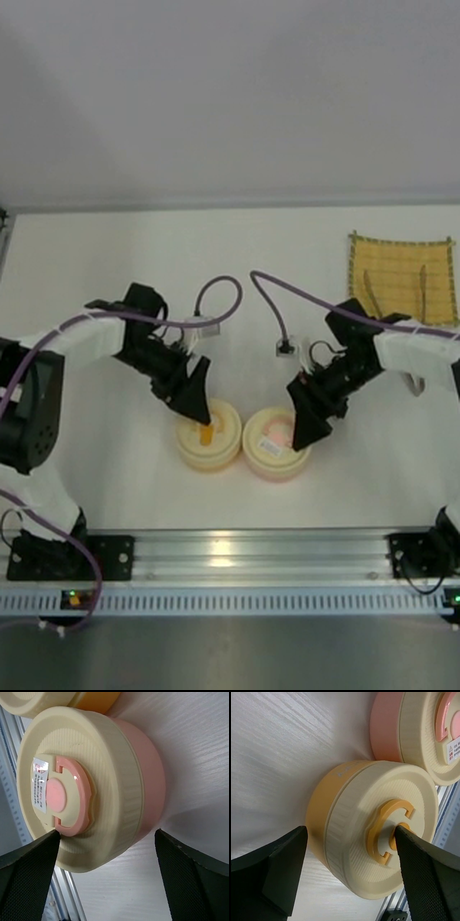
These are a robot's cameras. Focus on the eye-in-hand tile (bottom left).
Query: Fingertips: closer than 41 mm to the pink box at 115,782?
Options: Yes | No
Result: No
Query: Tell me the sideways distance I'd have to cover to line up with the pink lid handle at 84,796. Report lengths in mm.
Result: 12 mm to the left
